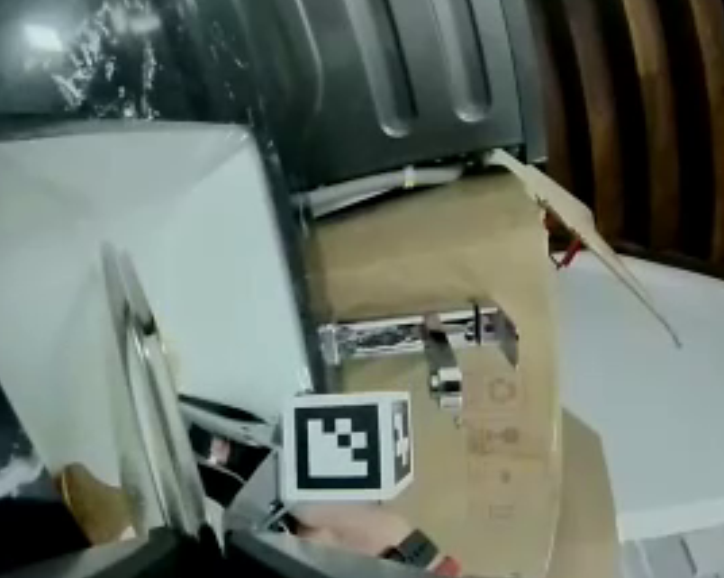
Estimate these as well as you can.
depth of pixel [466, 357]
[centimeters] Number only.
47.9
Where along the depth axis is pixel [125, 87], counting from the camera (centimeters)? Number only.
11.1
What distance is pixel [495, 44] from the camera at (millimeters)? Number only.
489
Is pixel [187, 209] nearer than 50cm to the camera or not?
Yes.
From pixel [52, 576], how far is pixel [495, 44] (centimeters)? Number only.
60.2
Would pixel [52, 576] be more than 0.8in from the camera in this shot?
Yes.
